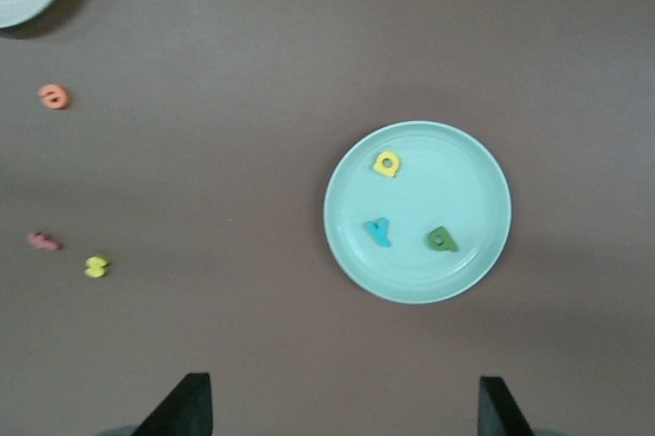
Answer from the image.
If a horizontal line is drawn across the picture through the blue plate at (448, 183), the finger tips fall below it.
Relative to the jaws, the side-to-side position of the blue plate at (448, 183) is 4 inches to the right.
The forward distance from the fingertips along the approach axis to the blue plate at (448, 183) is 13 inches.
